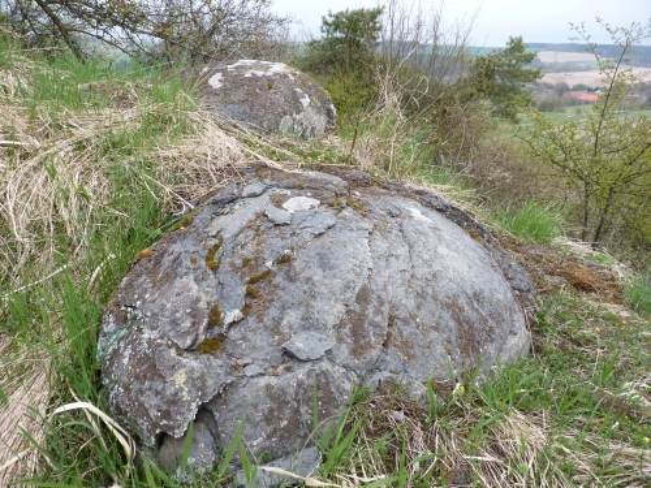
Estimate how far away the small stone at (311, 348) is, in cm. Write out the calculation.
Edges: (284, 342), (329, 349)
Real span ≈ 15.8 cm
Apparent span = √((329 − 284)² + (349 − 342)²) = 46 px
Focal length ≈ 460 px
Depth = focal length × real span / apparent span = 460 × 15.8 / 46 = 158.0 cm
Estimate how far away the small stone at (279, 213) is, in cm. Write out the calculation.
Edges: (264, 211), (291, 220)
Real span ≈ 12.3 cm
Apparent span = √((291 − 264)² + (220 − 211)²) = 28 px
Depth = focal length × real span / apparent span = 460 × 12.3 / 28 = 202.1 cm
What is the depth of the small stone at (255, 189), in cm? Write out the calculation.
Edges: (241, 191), (266, 188)
Real span ≈ 12.2 cm
Apparent span = √((266 − 241)² + (191 − 188)²) = 25 px
Depth = focal length × real span / apparent span = 460 × 12.2 / 25 = 224.5 cm
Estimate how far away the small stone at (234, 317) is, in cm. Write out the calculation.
Edges: (223, 319), (243, 313)
Real span ≈ 7.2 cm
Apparent span = √((243 − 223)² + (319 − 313)²) = 21 px
Depth = focal length × real span / apparent span = 460 × 7.2 / 21 = 157.7 cm
